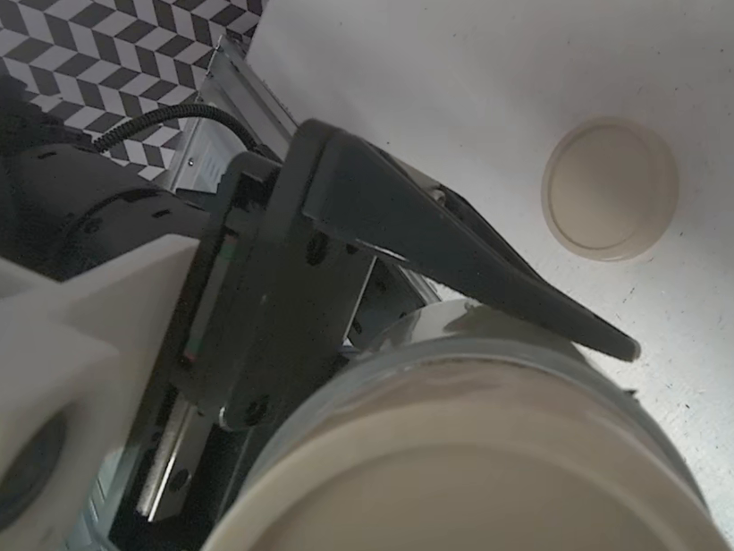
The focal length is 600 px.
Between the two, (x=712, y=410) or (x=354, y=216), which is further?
(x=712, y=410)

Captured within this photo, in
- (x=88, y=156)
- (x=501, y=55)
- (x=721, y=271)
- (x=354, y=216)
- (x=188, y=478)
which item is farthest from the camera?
(x=501, y=55)

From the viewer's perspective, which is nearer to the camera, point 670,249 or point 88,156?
point 88,156

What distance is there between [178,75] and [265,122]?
16.0 centimetres

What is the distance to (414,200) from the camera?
0.418ft

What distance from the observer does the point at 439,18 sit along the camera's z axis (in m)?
0.446

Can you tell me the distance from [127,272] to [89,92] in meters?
0.594

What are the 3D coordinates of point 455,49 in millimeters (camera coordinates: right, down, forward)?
(69, -156, 432)

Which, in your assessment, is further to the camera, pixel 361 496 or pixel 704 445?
pixel 704 445

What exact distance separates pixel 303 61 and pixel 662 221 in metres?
0.358

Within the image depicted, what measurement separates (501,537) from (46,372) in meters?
0.060

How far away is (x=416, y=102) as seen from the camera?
17.91 inches

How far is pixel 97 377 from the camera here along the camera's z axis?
90 millimetres

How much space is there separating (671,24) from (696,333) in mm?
165

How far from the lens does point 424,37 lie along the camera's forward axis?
0.453 meters

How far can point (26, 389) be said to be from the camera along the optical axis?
0.254 feet

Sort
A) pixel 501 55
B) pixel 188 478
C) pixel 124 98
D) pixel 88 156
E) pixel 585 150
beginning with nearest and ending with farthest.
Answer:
pixel 188 478, pixel 88 156, pixel 585 150, pixel 501 55, pixel 124 98

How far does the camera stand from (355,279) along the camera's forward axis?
0.508 ft

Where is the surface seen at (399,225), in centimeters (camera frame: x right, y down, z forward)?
(0.8, -1.0, 12.9)

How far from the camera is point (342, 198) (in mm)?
130

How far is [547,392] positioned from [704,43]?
0.318 metres

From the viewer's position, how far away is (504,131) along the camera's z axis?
398 mm

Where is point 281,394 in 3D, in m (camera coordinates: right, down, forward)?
(-0.019, 0.027, 0.151)
